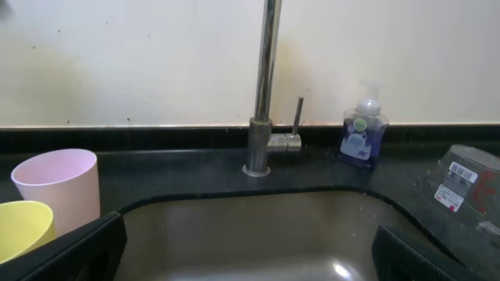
Quick one: tapping the faucet at column 266, row 143 to move it nearer the pink cup at column 65, row 183. right or left side, as seen in the image?

right

In pixel coordinates with the origin at the top-left and y increasing downward, which has the smaller y value: the pink cup at column 65, row 183 or the soap bottle at column 365, row 123?

the soap bottle

Suppose a depth sensor read the pink cup at column 65, row 183 as exactly as far away as the soap bottle at column 365, row 123, and the reading for the soap bottle at column 365, row 123 was accurate. Was the reading for the pink cup at column 65, row 183 too high or too low?

too high

From the camera's view, which side of the soap bottle at column 365, row 123 should you push, right or left, to slide it toward the faucet at column 266, row 143?

right

Swinging the camera to the right, is the soap bottle at column 365, row 123 lost from view earlier or later than the middle of the current shot?

later

Camera's-eye view: which sideways move, right or left, would risk hitting the pink cup at column 65, row 183?

left

